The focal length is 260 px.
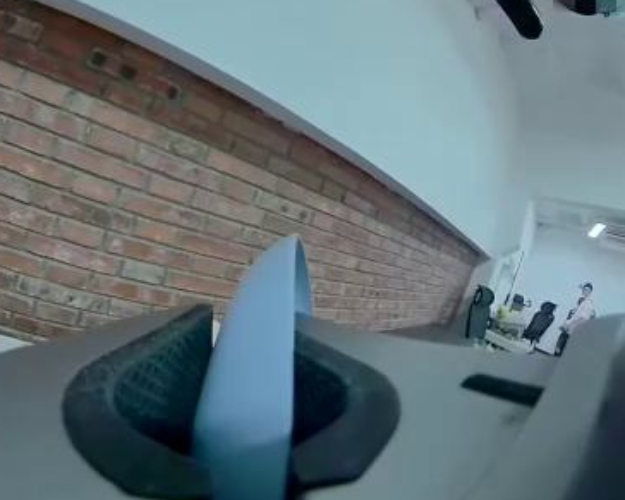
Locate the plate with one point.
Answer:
(251, 404)

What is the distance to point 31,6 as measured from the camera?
171 millimetres

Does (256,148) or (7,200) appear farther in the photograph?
(256,148)

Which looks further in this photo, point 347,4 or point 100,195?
point 347,4

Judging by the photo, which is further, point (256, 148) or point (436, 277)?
point (436, 277)

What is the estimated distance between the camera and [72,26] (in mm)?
263

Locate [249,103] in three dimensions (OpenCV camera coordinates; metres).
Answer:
(-0.159, -0.411, 0.643)

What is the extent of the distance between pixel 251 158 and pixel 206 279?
0.388 meters

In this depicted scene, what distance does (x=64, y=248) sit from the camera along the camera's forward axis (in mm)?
445

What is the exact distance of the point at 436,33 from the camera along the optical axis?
2.952 feet

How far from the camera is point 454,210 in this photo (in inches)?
58.15

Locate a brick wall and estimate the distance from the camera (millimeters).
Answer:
[18, 170], 310 millimeters

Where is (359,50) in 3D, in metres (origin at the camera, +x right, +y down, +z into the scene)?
(0.180, -0.564, 0.648)

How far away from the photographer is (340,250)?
1.134 metres

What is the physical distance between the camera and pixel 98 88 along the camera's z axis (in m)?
0.368

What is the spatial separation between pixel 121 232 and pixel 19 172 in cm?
29.2

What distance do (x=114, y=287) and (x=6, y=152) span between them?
0.444 meters

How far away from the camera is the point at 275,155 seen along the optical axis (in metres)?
0.763

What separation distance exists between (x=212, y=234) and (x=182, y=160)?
0.232 metres
